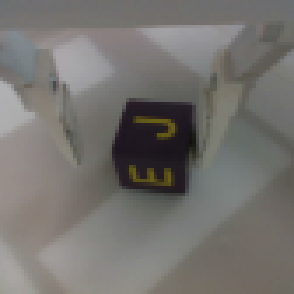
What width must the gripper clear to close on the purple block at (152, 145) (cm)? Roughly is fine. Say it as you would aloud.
four centimetres
